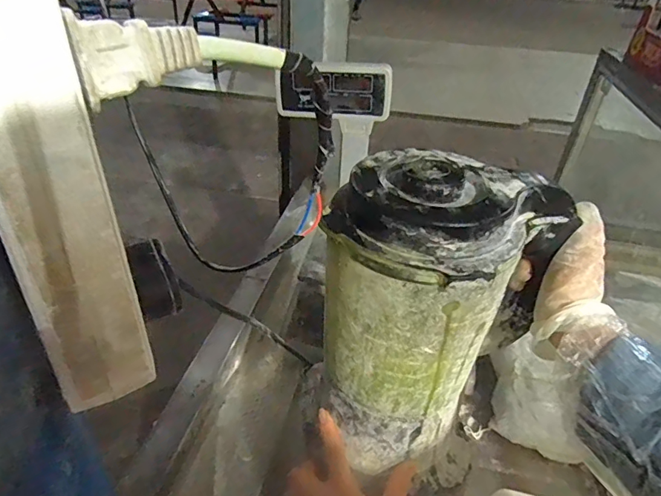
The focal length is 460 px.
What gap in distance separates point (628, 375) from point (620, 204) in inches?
35.56

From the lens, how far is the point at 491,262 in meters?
0.307

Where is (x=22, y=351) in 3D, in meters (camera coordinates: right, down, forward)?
(-0.094, 0.032, 0.137)

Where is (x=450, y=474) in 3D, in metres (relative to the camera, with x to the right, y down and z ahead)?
(0.118, 0.224, 0.459)

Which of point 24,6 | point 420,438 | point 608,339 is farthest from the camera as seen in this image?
point 420,438

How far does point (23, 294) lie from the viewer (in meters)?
0.136

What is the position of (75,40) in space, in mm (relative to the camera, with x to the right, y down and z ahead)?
(-71, -58, 125)

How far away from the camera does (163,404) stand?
0.616 meters

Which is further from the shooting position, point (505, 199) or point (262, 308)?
point (262, 308)

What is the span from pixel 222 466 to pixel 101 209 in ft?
1.961

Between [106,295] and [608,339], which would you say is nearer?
[106,295]

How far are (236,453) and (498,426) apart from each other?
0.393 meters

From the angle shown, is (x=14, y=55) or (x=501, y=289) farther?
(x=501, y=289)

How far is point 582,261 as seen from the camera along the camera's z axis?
367 millimetres

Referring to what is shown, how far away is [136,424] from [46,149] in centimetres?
55.0

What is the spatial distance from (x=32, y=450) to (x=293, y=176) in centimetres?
114.1

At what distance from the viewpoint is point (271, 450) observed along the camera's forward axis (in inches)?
26.62

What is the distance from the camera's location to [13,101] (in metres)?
0.115

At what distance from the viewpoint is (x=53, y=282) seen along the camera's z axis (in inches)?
5.38

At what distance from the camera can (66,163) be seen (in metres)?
0.127

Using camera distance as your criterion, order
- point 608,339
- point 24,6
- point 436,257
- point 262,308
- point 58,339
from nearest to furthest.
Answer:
1. point 24,6
2. point 58,339
3. point 436,257
4. point 608,339
5. point 262,308

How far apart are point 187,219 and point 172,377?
2.200 metres

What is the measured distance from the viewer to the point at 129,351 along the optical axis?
15.9 centimetres
